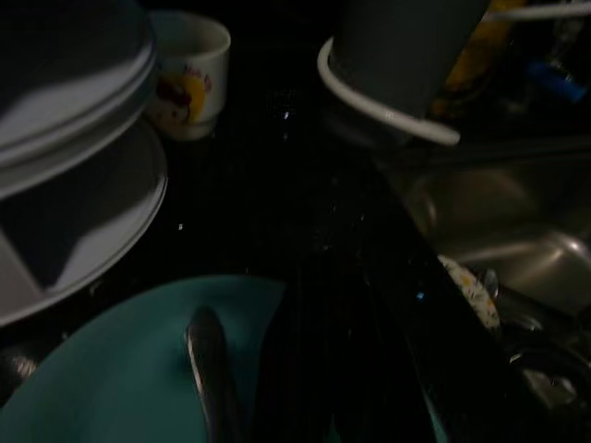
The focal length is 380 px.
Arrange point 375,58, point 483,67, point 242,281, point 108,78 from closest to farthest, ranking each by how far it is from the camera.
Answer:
point 108,78, point 242,281, point 375,58, point 483,67

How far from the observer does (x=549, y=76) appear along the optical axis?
0.492 m

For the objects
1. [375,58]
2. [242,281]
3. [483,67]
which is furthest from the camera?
[483,67]

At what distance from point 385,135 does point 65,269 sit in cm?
29.3

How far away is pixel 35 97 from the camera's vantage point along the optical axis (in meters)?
0.149

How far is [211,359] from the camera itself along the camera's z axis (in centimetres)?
19.7

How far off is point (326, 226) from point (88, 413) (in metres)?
0.189

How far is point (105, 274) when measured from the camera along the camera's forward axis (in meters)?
0.228

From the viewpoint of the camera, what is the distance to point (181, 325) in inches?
8.00

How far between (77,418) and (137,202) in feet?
0.410

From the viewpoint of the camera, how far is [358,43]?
1.090ft

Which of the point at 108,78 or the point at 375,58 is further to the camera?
the point at 375,58

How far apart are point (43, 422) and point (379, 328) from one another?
0.566 ft

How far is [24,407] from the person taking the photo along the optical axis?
16.3cm

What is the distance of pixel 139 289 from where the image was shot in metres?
0.226

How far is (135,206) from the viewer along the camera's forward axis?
24.0 cm

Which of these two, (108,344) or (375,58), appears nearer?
(108,344)

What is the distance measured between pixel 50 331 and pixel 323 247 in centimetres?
17.4

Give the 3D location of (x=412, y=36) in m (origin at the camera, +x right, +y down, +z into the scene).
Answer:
(0.089, -0.144, 0.297)

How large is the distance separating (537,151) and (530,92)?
94 millimetres

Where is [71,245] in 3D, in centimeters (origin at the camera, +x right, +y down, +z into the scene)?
(-12.9, 1.5, 21.0)

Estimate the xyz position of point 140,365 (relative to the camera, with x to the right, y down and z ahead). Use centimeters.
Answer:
(-8.1, 7.5, 18.9)
